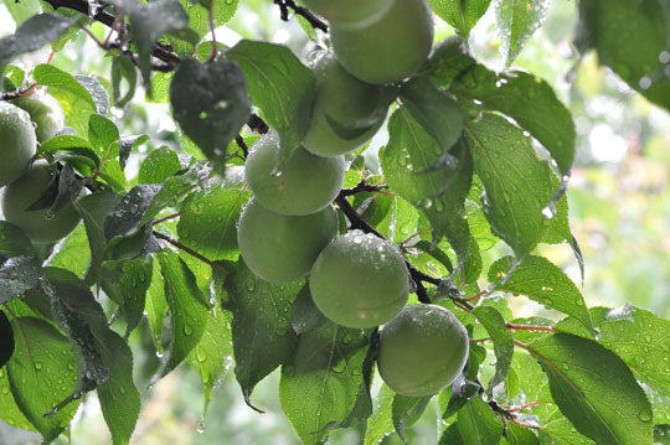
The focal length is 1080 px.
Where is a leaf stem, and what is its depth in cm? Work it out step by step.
Position in the image: (190, 252)
Edge pixels: (153, 231), (230, 273)
Span in pixels = sqrt((230 - 153)^2 + (273 - 231)^2) = 88 px
Physical span: about 3.6 cm
Distance = focal length * physical span / span in pixels = 1080 * 3.6 / 88 = 44.2 cm
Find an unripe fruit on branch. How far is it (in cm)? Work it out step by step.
Position in the image: (343, 109)
Edge pixels: (334, 56), (340, 154)
Span in pixels = sqrt((340 - 334)^2 + (154 - 56)^2) = 98 px
Physical span: about 3.2 cm
Distance = focal length * physical span / span in pixels = 1080 * 3.2 / 98 = 35.3 cm
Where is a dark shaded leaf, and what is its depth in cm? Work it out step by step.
Position in the image: (258, 325)
Edge pixels: (241, 260), (250, 403)
Span in pixels = sqrt((250 - 241)^2 + (403 - 260)^2) = 143 px
Physical span: about 5.6 cm
Distance = focal length * physical span / span in pixels = 1080 * 5.6 / 143 = 42.3 cm
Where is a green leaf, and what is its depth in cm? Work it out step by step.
Position in the image: (432, 184)
Edge pixels: (393, 113), (479, 272)
Span in pixels = sqrt((479 - 393)^2 + (272 - 113)^2) = 181 px
Physical span: about 6.3 cm
Distance = focal length * physical span / span in pixels = 1080 * 6.3 / 181 = 37.6 cm
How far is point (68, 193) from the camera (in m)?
0.411
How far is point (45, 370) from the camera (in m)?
0.443
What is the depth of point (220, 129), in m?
0.319
